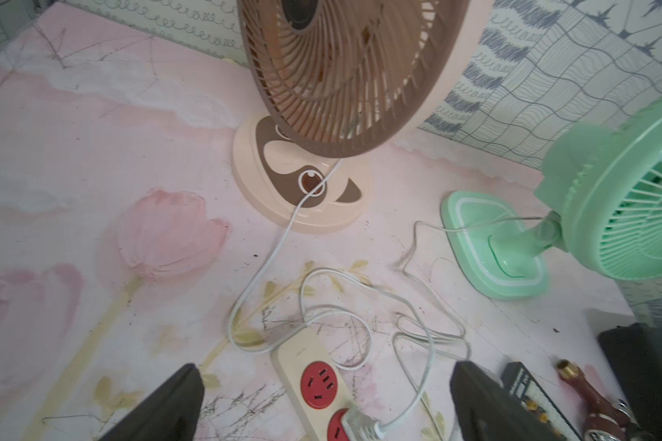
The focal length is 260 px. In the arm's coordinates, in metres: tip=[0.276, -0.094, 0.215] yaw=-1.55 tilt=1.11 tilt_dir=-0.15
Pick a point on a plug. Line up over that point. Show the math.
Plug: pixel (362, 429)
Where the gripper would land: (259, 408)
Offset right in the image ≈ 0.080 m
Offset up in the image ≈ -0.015 m
Image right, in the arm's axes = (cos(yaw), sin(yaw)) = (cos(-1.55), sin(-1.55)) = (0.021, -1.000)
Image up, in the arm's axes = (-sin(yaw), cos(yaw)) = (1.000, 0.021)
Move = offset right × image right + offset up × image up = 0.080 × (0.021, -1.000) + (-0.015) × (1.000, 0.021) = (-0.013, -0.080) m
Goal = tip + move = (0.276, -0.094) + (-0.013, -0.080) = (0.263, -0.174) m
Length of the move = √((-0.013)² + (-0.080)²) = 0.081 m
Lined up to begin with (within 0.02 m)? 0.081 ≥ 0.02, so no
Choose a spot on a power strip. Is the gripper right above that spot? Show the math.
Power strip: pixel (302, 360)
Where the gripper would land: (259, 408)
Offset right in the image ≈ 0.033 m
Offset up in the image ≈ 0.035 m
Image right, in the arm's axes = (cos(yaw), sin(yaw)) = (cos(-1.55), sin(-1.55)) = (0.021, -1.000)
Image up, in the arm's axes = (-sin(yaw), cos(yaw)) = (1.000, 0.021)
Move = offset right × image right + offset up × image up = 0.033 × (0.021, -1.000) + 0.035 × (1.000, 0.021) = (0.036, -0.032) m
Goal = tip + move = (0.276, -0.094) + (0.036, -0.032) = (0.312, -0.126) m
Length of the move = √(0.036² + (-0.032)²) = 0.048 m
Lined up (within 0.02 m)? 0.048 ≥ 0.02, so no
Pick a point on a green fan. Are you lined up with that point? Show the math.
Green fan: pixel (623, 188)
Where the gripper would land: (259, 408)
Offset right in the image ≈ 0.286 m
Offset up in the image ≈ 0.157 m
Image right, in the arm's axes = (cos(yaw), sin(yaw)) = (cos(-1.55), sin(-1.55)) = (0.021, -1.000)
Image up, in the arm's axes = (-sin(yaw), cos(yaw)) = (1.000, 0.021)
Move = offset right × image right + offset up × image up = 0.286 × (0.021, -1.000) + 0.157 × (1.000, 0.021) = (0.163, -0.283) m
Goal = tip + move = (0.276, -0.094) + (0.163, -0.283) = (0.439, -0.377) m
Length of the move = √(0.163² + (-0.283)²) = 0.327 m
Lined up (within 0.02 m)? 0.327 ≥ 0.02, so no
